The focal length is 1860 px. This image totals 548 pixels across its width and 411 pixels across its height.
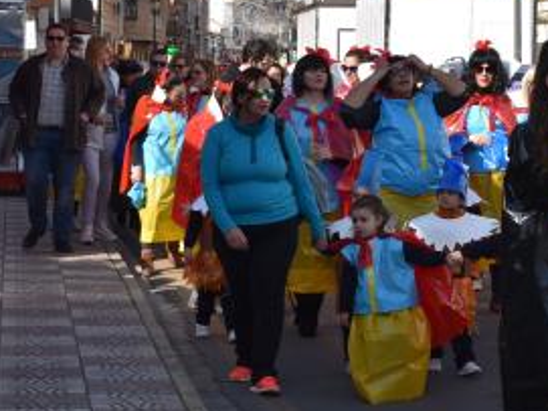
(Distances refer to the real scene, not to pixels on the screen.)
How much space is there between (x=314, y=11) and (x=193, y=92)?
33232 mm

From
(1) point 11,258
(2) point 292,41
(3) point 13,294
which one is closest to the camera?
(3) point 13,294

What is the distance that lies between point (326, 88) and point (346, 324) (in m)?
2.89

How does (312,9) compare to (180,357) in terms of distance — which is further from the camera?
(312,9)

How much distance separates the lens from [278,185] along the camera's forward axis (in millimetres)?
9702

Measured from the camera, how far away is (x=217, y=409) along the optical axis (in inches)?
368

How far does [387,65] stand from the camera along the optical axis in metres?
11.0

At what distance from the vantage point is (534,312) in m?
6.90

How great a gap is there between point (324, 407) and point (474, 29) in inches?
1022

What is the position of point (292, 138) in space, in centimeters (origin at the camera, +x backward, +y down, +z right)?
(-992, -36, 10)

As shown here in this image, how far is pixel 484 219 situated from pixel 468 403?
1088 mm

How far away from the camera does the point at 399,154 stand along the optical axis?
35.6 feet

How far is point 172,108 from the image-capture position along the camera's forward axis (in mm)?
15033

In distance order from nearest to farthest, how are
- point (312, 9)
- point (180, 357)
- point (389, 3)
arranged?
point (180, 357)
point (389, 3)
point (312, 9)

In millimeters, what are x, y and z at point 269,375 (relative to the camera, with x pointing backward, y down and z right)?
(-9765, 886, -20)

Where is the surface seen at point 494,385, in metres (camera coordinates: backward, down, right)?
(-9.91, 0.96, 1.18)

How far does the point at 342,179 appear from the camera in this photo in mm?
11971

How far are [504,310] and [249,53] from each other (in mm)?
10970

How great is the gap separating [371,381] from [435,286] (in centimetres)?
67

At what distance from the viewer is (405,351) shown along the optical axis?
376 inches

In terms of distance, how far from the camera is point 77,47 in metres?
16.8

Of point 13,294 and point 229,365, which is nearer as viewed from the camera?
point 229,365
